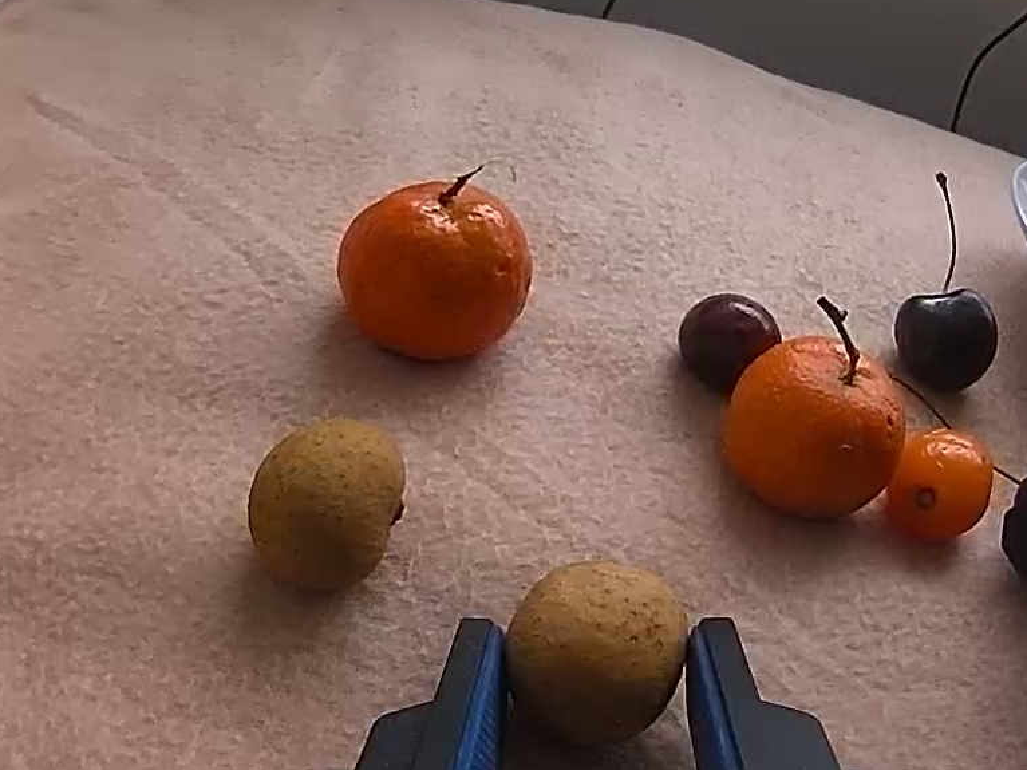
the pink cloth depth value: 0.106 meters
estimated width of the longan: 0.025 meters
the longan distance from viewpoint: 0.109 meters
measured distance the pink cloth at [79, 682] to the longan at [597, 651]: 0.082 meters
